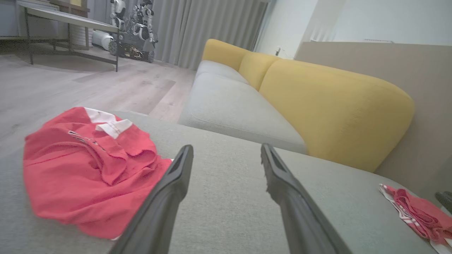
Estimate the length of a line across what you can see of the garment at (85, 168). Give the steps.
Actual size ≈ 15.8 cm
Edges: (51, 218), (120, 119)
Size in the image = √((120 − 51)² + (218 − 119)²) = 121 px
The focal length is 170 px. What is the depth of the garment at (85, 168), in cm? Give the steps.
Distance from the camera = focal length × actual size / size in the image = 170 × 15.8 / 121 = 22.2 cm
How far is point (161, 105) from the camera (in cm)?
148.2
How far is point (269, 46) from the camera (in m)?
2.58
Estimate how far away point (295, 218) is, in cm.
6.3
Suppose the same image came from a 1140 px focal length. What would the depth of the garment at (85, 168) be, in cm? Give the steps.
Distance from the camera = focal length × actual size / size in the image = 1140 × 15.8 / 121 = 148.9 cm
